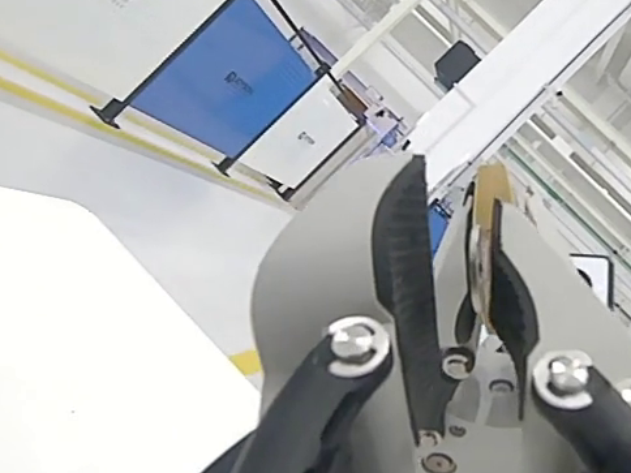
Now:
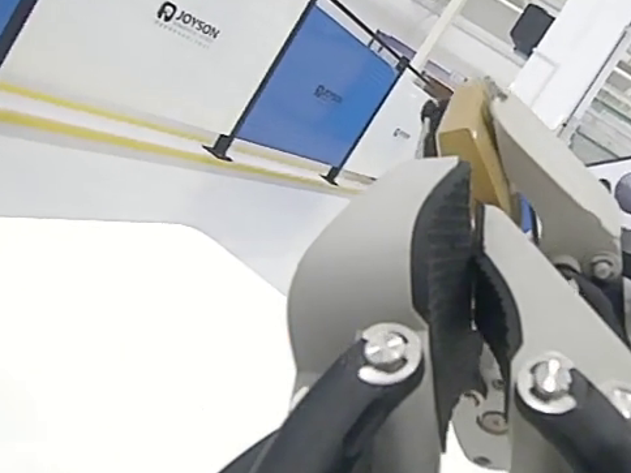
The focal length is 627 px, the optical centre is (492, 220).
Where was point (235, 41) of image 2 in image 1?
[152, 5]
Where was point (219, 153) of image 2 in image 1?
[107, 117]
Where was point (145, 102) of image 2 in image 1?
[37, 46]
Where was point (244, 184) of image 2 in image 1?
[127, 155]
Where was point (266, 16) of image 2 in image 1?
out of view
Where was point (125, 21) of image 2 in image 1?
out of view
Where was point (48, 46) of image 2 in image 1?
out of view
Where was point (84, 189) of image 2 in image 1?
out of view
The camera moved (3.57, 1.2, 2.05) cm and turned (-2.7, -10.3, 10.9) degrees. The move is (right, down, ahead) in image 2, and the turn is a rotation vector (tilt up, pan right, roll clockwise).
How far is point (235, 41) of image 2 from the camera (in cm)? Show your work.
In image 1: (152, 5)
Lens distortion: too large to triangulate
Depth ≈ 320.4 cm
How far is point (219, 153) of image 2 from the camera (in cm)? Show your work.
In image 1: (107, 117)
Lens distortion: too large to triangulate
Depth ≈ 360.6 cm
